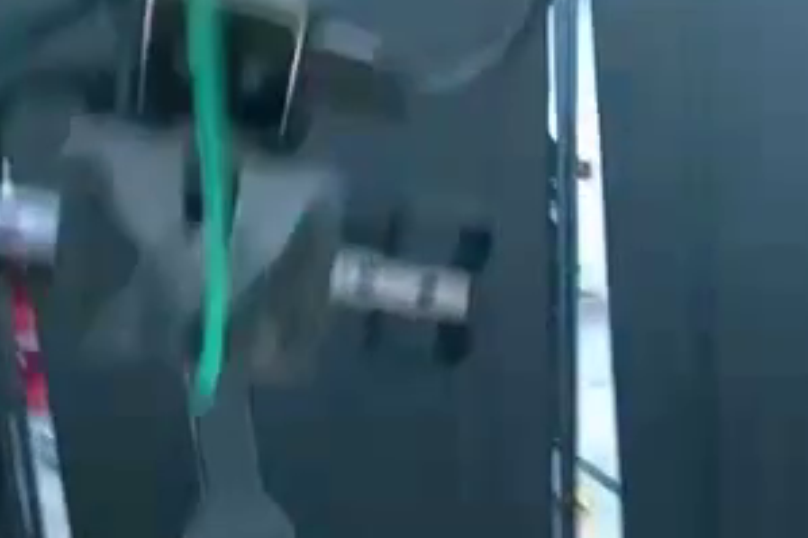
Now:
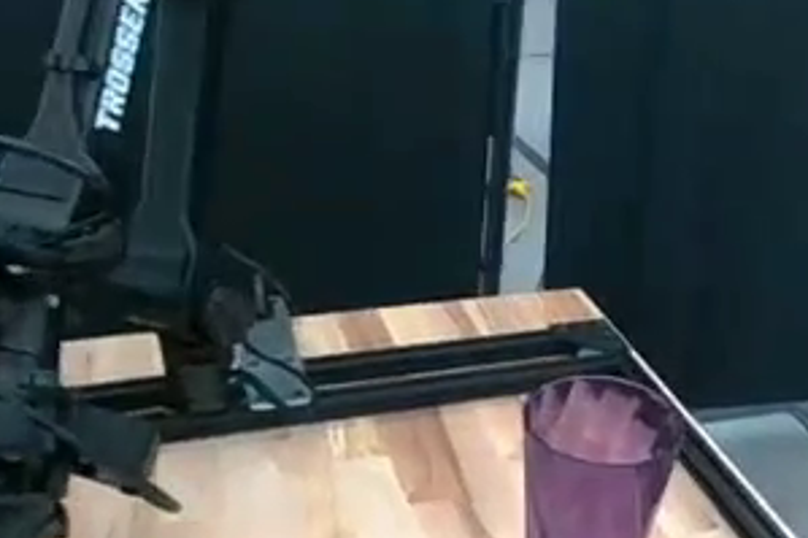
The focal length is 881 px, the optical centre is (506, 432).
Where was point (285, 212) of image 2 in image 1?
[352, 529]
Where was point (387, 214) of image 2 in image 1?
[456, 524]
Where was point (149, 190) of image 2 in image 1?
[205, 475]
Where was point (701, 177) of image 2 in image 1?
[773, 461]
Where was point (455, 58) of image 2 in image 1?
[515, 367]
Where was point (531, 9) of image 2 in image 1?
[583, 319]
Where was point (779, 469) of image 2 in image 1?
out of view
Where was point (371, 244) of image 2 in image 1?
out of view
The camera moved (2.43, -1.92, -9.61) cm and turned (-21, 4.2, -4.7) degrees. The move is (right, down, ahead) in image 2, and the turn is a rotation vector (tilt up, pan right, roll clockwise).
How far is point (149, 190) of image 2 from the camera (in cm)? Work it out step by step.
Match in image 1: (205, 475)
Lens distortion: small
Corrected for the turn = (205, 475) rotated by (21, -4.2, 4.7) degrees = (122, 108)
Shift in y = 108 - 190 = -82 px
Pixels from centre = 108 - 432 = -324 px
Depth = (focal length * move down - pixels from centre * move ahead) / shift = (881 * (-1.92) - (-324) * (-9.61)) / (-82) = (-1691.52 - 3113.64) / (-82) = -4805.16 / (-82) = 58.6 cm
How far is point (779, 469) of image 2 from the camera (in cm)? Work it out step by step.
Match in image 1: out of view, so can't triangulate
Estimated depth ≈ 194.6 cm
